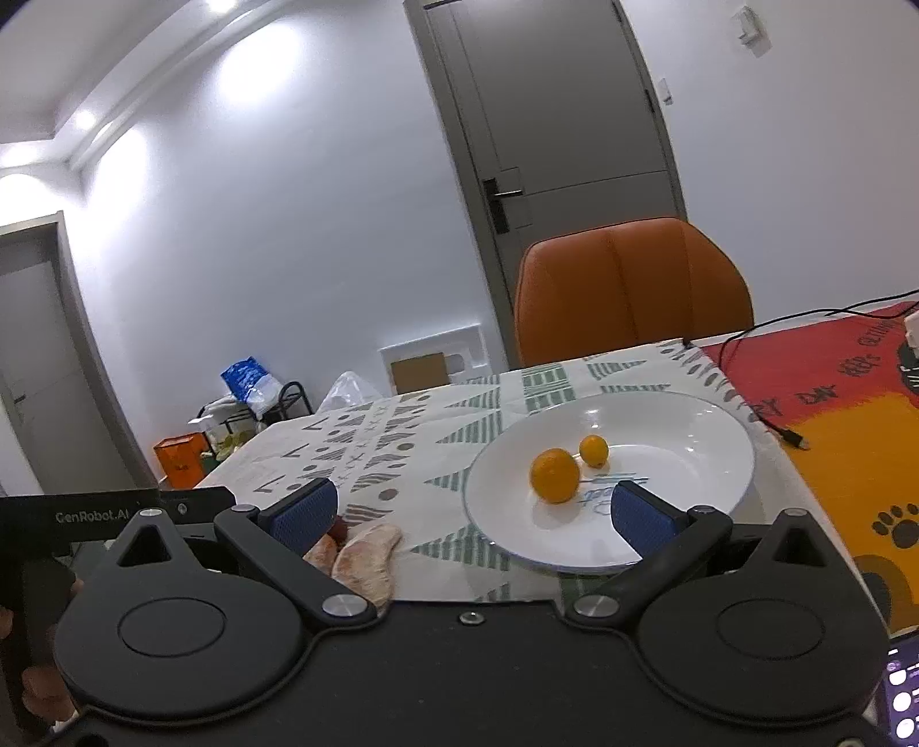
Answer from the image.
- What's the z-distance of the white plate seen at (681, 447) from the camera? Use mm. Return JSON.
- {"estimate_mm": 302}
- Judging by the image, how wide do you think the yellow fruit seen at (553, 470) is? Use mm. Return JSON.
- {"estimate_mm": 35}
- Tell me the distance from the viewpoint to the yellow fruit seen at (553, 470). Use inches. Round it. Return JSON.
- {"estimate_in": 12}
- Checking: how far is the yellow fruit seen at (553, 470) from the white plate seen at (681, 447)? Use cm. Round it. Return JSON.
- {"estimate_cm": 11}
